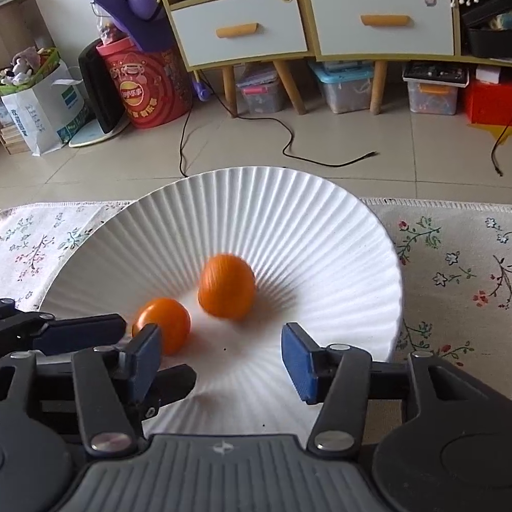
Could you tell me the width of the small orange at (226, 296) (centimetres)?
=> 3.1cm.
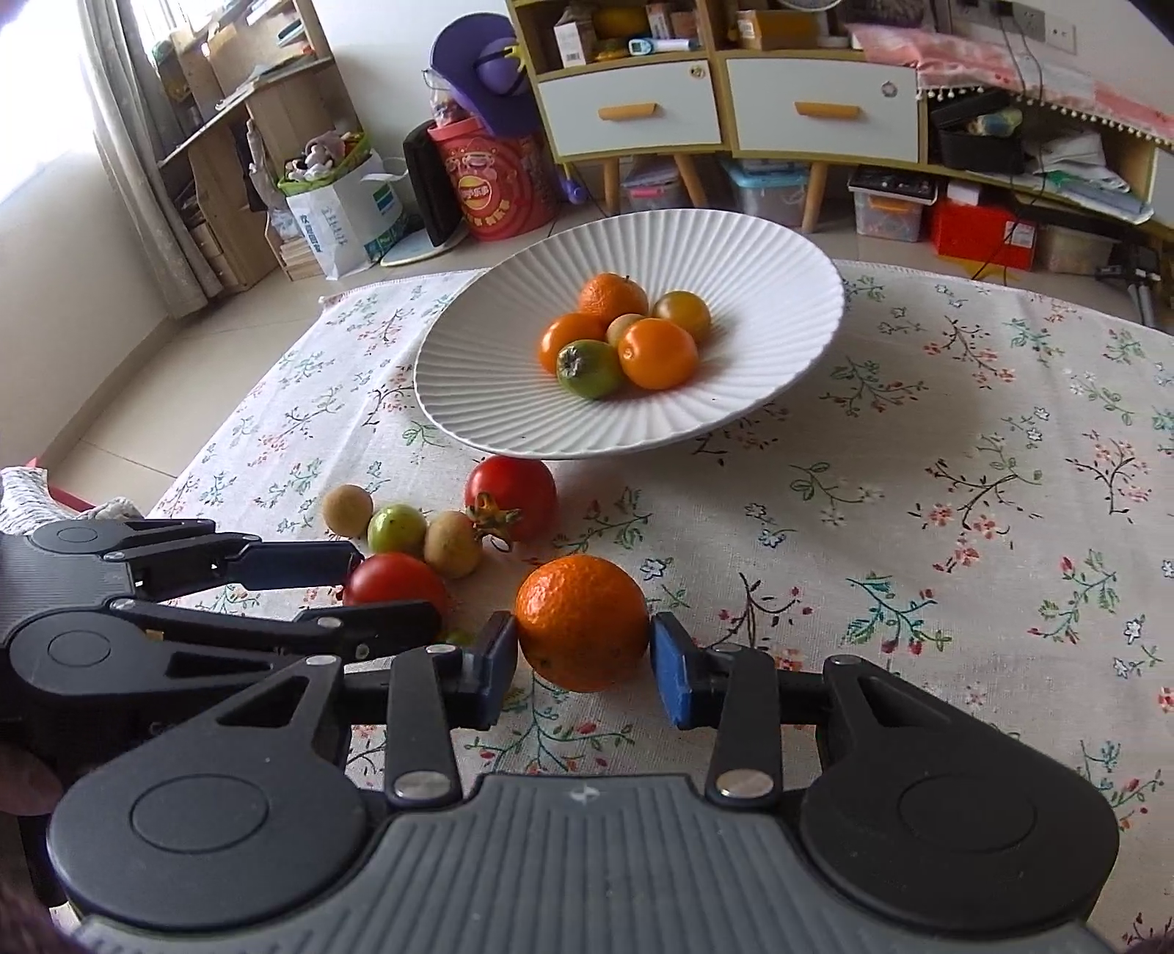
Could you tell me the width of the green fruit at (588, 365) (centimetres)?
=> 2.8cm.
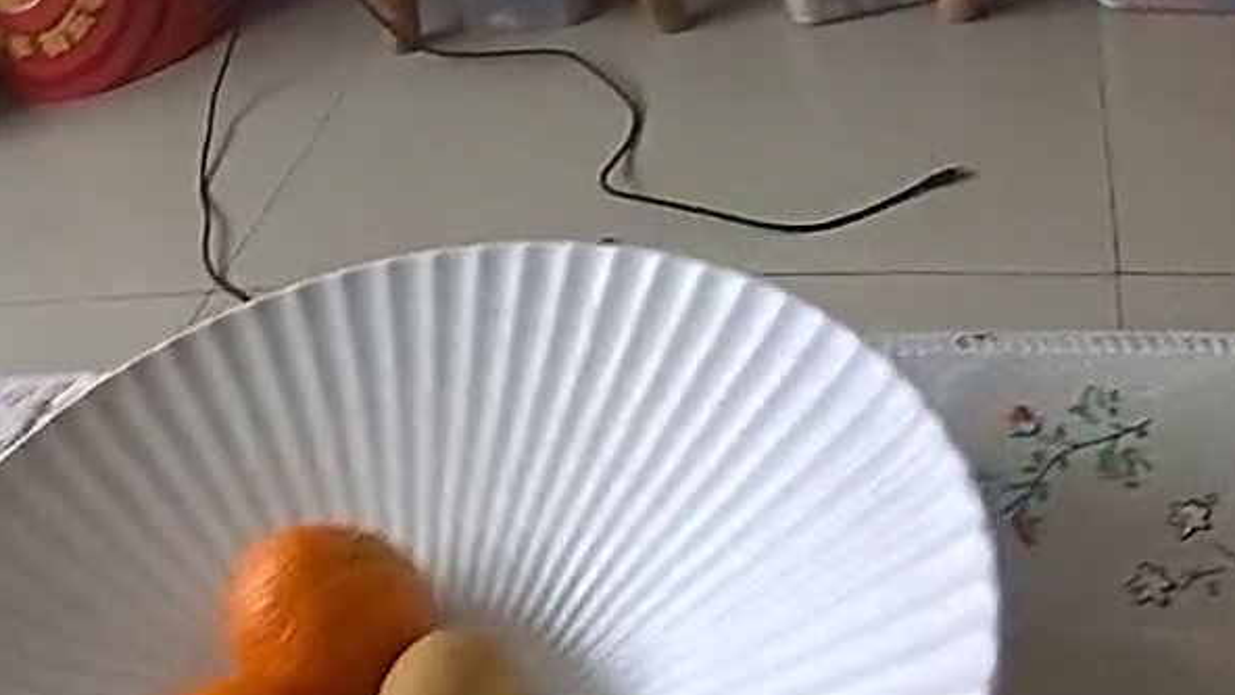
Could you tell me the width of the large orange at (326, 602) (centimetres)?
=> 3.3cm.
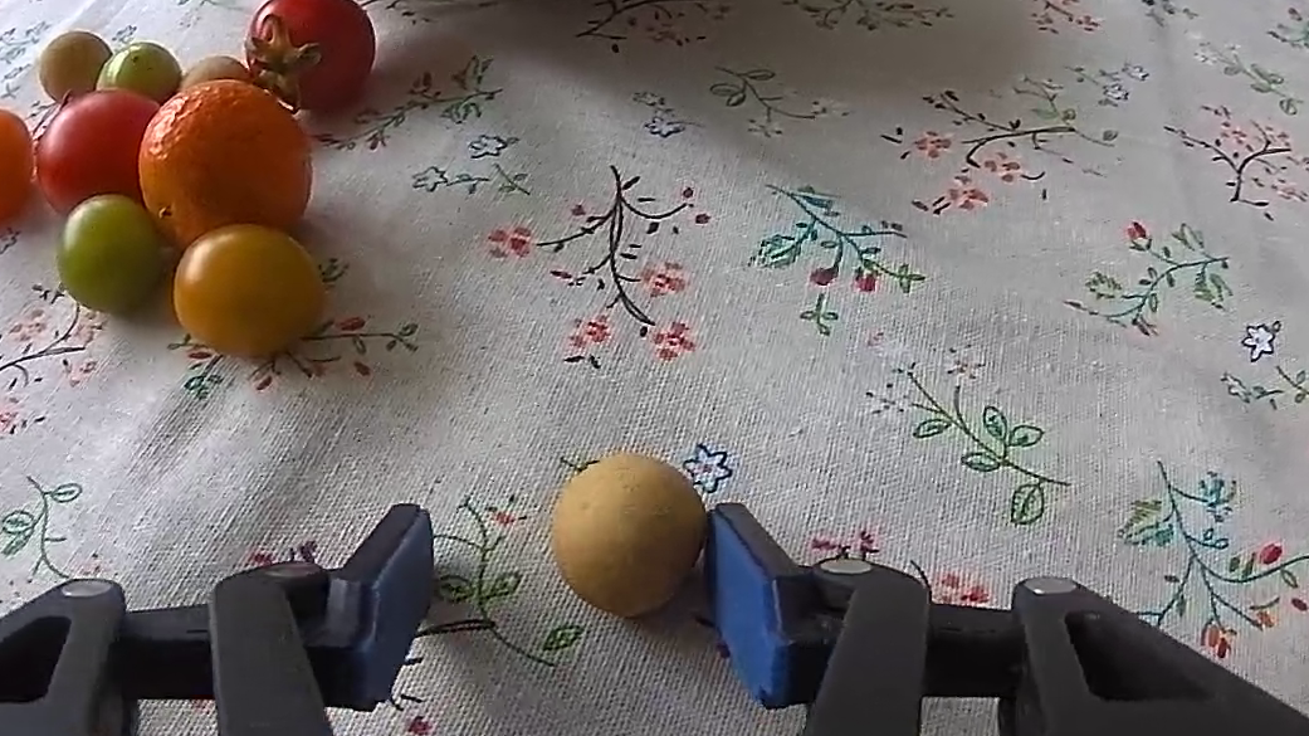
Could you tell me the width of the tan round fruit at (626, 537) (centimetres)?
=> 2.4cm.
